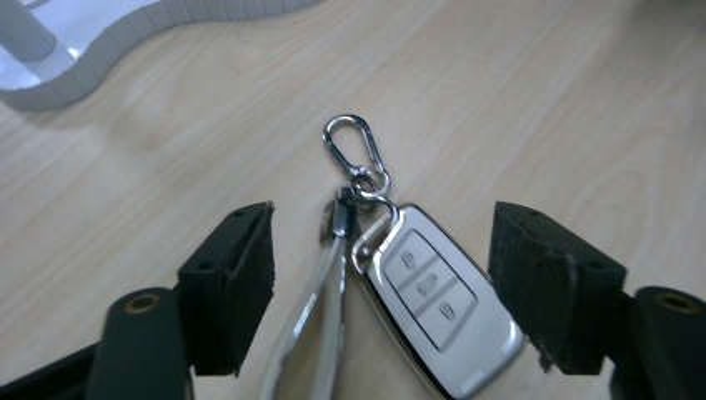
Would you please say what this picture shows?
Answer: The picture shows a silver key fob with a metal clip and a pale strap lying on a light wood-grain surface between two black gripper fingers.
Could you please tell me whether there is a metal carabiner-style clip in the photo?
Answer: Yes, there is a shiny metal carabiner-style clip.
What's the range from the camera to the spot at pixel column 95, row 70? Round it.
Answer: About 0.18 meters.
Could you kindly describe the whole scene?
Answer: A silver key fob with three buttons lies on a light wood-grain surface, attached to a shiny metal clip and a pale strap. Two black gripper fingers reach in from the left and right sides. Part of a grey and white object with a wavy, ridged edge is visible at the top left.
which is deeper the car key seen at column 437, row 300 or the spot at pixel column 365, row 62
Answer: The spot at pixel column 365, row 62.
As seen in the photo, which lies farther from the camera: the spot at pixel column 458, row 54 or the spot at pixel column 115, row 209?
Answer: The spot at pixel column 458, row 54.
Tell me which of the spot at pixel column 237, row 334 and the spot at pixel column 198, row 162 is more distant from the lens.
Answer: The spot at pixel column 198, row 162.
